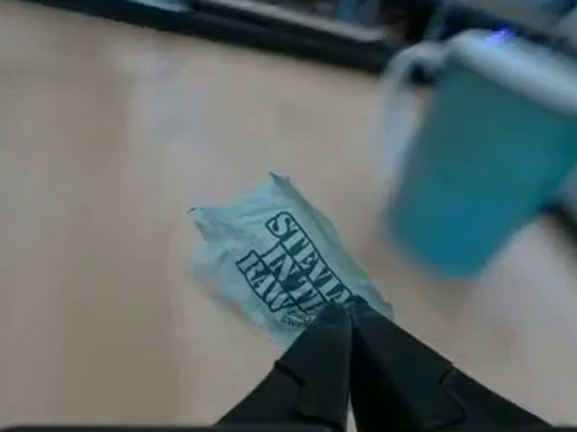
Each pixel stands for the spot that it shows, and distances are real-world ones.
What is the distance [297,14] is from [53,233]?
479 millimetres

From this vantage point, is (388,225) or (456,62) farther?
(388,225)

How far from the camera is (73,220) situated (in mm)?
248

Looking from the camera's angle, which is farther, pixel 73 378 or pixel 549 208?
pixel 549 208

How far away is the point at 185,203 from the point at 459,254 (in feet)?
0.533

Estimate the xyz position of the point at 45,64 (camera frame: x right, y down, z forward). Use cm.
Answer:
(-17.7, -11.0, 37.1)

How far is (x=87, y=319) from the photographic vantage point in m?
0.204

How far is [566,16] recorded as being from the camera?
7.615ft

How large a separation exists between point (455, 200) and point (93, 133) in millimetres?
220

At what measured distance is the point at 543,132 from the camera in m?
0.238

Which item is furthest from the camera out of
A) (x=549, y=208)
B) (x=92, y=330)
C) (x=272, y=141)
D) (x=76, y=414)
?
(x=549, y=208)

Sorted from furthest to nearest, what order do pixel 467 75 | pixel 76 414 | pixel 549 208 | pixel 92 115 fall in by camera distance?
pixel 549 208, pixel 92 115, pixel 467 75, pixel 76 414

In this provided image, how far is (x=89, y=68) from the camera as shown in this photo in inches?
15.13

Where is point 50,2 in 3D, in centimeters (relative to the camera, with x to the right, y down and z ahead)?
(-21.4, -19.2, 45.9)

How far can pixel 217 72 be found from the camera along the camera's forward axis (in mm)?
454

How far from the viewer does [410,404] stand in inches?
2.47

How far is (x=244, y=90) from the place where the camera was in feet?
1.432

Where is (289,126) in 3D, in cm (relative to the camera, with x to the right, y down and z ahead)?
(0.1, -7.2, 40.6)

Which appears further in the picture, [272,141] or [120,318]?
[272,141]

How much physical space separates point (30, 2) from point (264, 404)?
0.503 meters

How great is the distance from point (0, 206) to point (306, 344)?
0.701 ft

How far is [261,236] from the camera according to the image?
0.120 m

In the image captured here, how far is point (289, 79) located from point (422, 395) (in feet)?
1.483
